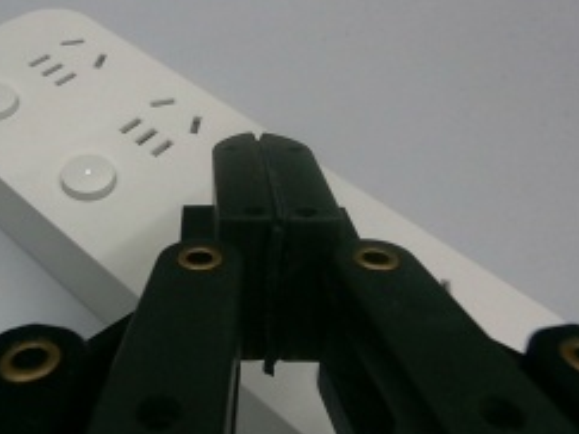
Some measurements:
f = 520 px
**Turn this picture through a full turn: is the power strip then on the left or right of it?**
left

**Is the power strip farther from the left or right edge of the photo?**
right

